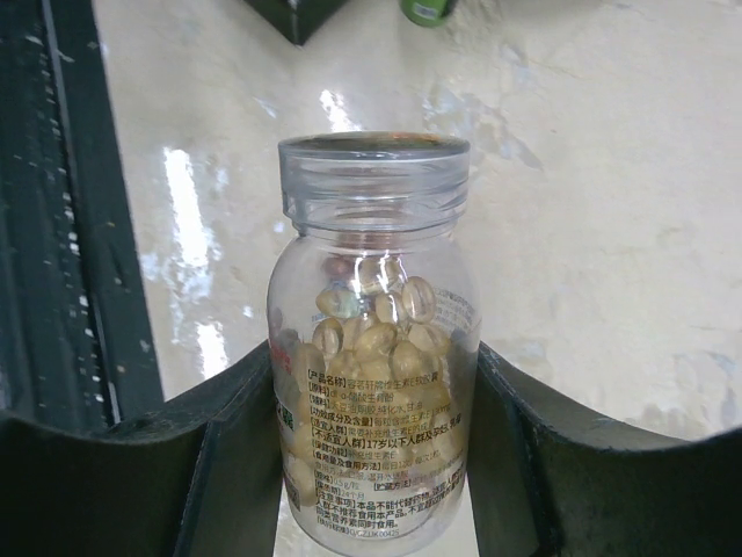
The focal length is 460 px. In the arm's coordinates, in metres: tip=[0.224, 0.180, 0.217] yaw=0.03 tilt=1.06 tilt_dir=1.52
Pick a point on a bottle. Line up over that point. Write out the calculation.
Bottle: at (375, 318)
Where the gripper would land: (375, 340)
Gap right in the image ≈ -0.008 m
Gap up in the image ≈ 0.001 m
Image right, in the arm's axes = (cos(yaw), sin(yaw)) = (cos(0.03), sin(0.03)) = (1.000, 0.030)
Image up, in the arm's axes = (-sin(yaw), cos(yaw)) = (-0.030, 1.000)
Move = gap right · image right + gap up · image up = -0.008 · (1.000, 0.030) + 0.001 · (-0.030, 1.000) = (-0.008, 0.001) m
Goal = tip + move = (0.224, 0.180) + (-0.008, 0.001) = (0.216, 0.181) m
Distance to move = √((-0.008)² + 0.001²) = 0.008 m
Lined up already (within 0.02 m)? 0.008 < 0.02, so yes
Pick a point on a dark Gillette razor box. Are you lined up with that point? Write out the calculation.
Dark Gillette razor box: at (297, 17)
Where the gripper would land: (375, 340)
Gap right in the image ≈ -0.039 m
Gap up in the image ≈ 0.255 m
Image right, in the arm's axes = (cos(yaw), sin(yaw)) = (cos(0.03), sin(0.03)) = (1.000, 0.030)
Image up, in the arm's axes = (-sin(yaw), cos(yaw)) = (-0.030, 1.000)
Move = gap right · image right + gap up · image up = -0.039 · (1.000, 0.030) + 0.255 · (-0.030, 1.000) = (-0.047, 0.254) m
Goal = tip + move = (0.224, 0.180) + (-0.047, 0.254) = (0.177, 0.434) m
Distance to move = √((-0.047)² + 0.254²) = 0.258 m
Lined up (within 0.02 m)? 0.258 ≥ 0.02, so no
